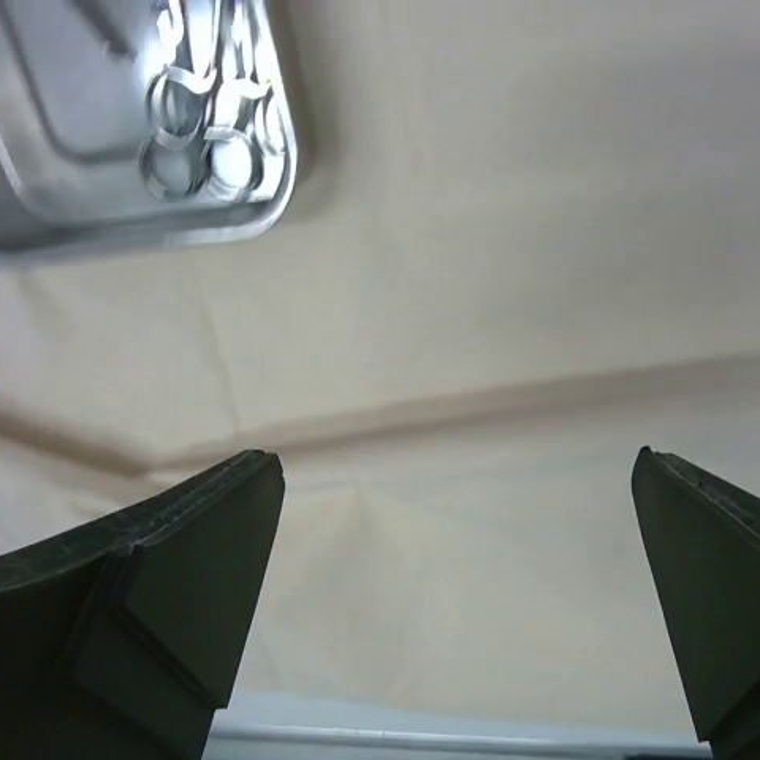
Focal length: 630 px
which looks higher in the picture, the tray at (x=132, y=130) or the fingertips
the tray at (x=132, y=130)
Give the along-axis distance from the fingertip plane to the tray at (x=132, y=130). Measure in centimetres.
16.3
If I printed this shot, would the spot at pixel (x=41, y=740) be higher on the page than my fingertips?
no
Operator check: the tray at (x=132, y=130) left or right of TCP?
left
